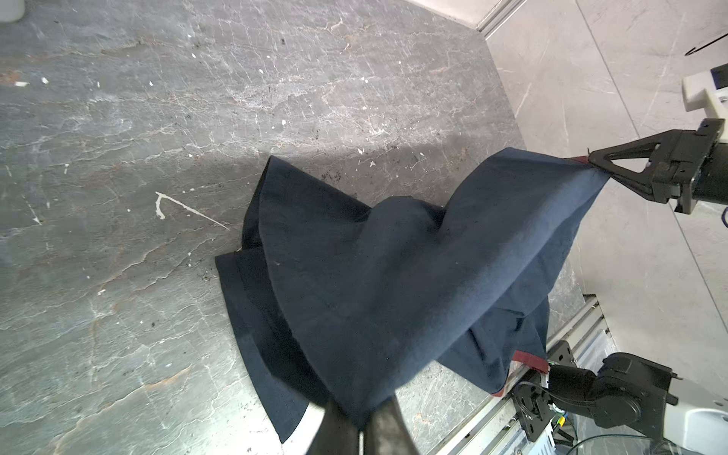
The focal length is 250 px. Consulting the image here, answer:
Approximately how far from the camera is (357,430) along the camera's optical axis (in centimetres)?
6.4

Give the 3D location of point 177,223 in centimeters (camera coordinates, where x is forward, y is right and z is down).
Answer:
(24.4, -17.8, 0.3)

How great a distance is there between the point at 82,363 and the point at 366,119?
15.42 inches

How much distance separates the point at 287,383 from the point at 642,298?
750 mm

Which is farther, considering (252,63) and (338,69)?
(338,69)

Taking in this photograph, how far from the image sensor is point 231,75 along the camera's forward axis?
0.311 meters

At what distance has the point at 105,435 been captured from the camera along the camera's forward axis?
18.7cm

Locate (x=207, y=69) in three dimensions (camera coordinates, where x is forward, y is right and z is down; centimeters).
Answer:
(29.9, -18.4, -16.6)

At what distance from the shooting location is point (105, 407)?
0.190 metres

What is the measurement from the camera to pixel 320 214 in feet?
1.001

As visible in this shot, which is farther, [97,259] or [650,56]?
[650,56]

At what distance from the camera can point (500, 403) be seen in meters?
0.381

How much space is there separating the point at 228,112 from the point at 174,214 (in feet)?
0.418

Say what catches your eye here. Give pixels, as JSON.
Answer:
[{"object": "cloth", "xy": [374, 275]}]

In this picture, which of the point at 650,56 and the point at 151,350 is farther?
the point at 650,56

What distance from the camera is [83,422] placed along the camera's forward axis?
18.3 centimetres

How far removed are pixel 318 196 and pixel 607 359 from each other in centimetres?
46.9

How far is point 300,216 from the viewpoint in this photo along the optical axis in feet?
0.953
